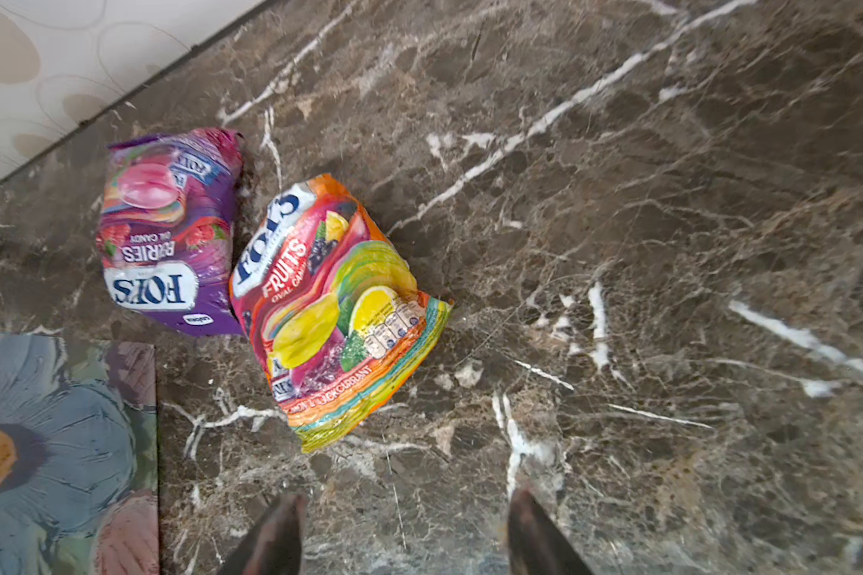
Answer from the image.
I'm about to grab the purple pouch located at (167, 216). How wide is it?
10.6cm
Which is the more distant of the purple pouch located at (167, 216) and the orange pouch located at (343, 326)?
the purple pouch
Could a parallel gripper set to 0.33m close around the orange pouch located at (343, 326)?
yes
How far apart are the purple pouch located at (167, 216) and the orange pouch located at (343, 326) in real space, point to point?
18.3cm
